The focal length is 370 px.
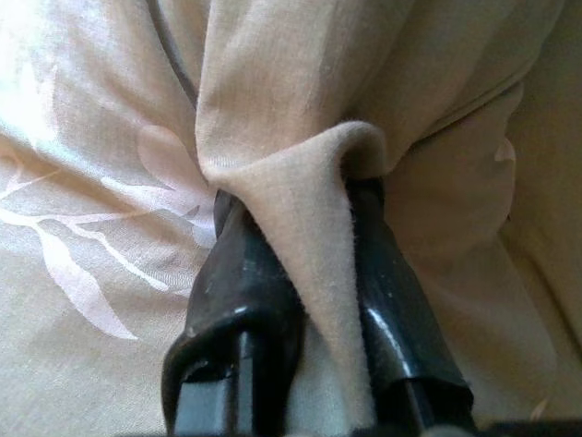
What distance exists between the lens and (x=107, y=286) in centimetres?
9.0

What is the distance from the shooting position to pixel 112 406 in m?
0.084

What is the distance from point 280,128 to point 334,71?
13 mm

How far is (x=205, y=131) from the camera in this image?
69mm

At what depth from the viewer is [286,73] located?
6.2cm

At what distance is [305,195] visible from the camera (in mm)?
57

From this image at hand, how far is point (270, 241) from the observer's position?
58 millimetres

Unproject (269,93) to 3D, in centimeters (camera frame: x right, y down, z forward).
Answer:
(-0.4, -2.2, 6.4)

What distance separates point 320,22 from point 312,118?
0.048 ft

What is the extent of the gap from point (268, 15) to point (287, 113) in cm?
1.6

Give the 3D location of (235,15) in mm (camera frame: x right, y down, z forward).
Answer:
(-10, -35, 64)

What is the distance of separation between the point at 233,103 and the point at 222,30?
0.042 ft

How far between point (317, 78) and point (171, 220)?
0.054 metres

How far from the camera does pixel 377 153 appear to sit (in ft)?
0.205

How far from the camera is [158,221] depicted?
0.094 meters

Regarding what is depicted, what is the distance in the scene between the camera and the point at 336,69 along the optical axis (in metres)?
0.060

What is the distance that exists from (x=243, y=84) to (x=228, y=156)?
13mm

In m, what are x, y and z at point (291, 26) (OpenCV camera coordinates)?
(0.000, -0.031, 0.059)
